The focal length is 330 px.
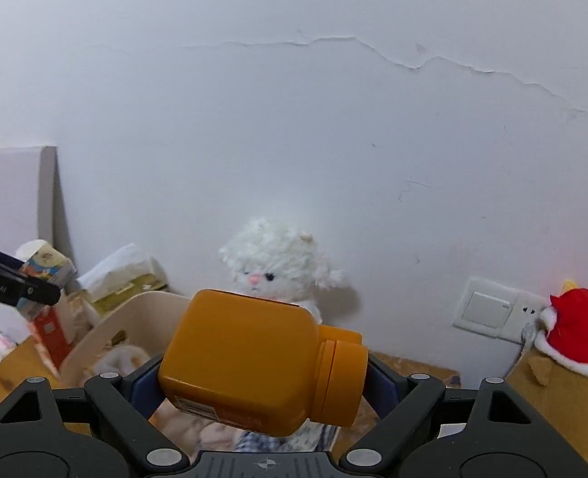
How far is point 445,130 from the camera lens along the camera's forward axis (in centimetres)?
38.6

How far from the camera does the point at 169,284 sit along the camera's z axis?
599mm

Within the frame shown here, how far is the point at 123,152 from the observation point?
51.5cm

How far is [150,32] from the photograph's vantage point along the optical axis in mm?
419

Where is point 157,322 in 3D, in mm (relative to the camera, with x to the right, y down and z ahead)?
(-187, 112, 435)

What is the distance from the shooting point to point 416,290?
0.479 metres

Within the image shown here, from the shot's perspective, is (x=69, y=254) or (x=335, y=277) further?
(x=69, y=254)

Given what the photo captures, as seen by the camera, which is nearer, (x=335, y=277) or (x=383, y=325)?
(x=335, y=277)

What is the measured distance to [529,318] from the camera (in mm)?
432

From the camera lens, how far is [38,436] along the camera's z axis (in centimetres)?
4.7

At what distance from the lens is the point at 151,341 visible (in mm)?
440

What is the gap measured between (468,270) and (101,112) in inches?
24.91

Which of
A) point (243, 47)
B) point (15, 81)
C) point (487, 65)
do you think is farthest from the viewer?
point (15, 81)

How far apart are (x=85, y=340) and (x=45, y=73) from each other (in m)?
0.539

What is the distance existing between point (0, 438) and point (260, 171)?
0.452m

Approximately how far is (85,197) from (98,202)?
0.124 feet

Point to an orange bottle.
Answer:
(255, 360)

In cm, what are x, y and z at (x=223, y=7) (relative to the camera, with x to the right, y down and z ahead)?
(-8.8, -32.4, 38.6)
